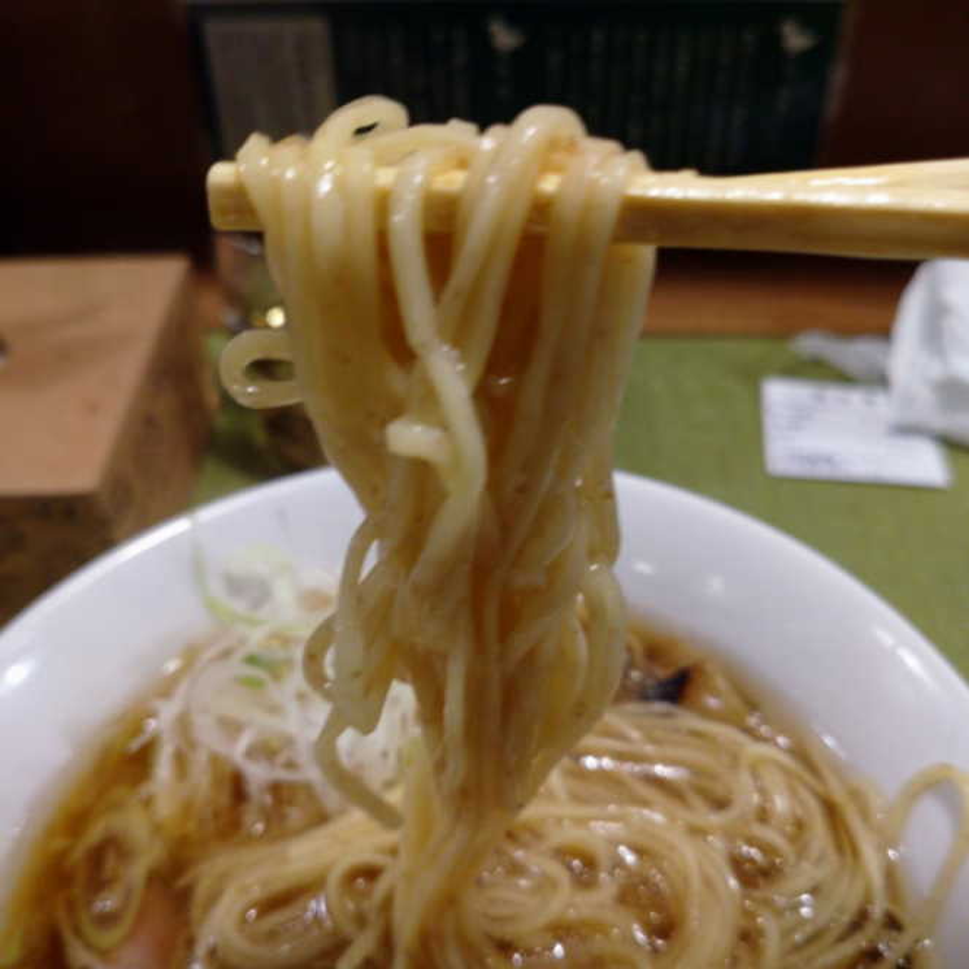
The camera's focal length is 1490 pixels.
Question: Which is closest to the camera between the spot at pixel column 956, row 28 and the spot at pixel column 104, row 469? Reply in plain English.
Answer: Between the spot at pixel column 956, row 28 and the spot at pixel column 104, row 469, the one more in the foreground is the spot at pixel column 104, row 469.

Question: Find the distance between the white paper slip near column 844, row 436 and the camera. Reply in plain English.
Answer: The distance between the lens and the white paper slip near column 844, row 436 is 45.6 centimetres.

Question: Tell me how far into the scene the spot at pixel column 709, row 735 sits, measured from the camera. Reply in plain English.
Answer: The camera is separated from the spot at pixel column 709, row 735 by 36.2 centimetres.

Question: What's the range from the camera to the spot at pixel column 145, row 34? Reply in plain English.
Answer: The spot at pixel column 145, row 34 lies at roughly 51.5 centimetres from the camera.

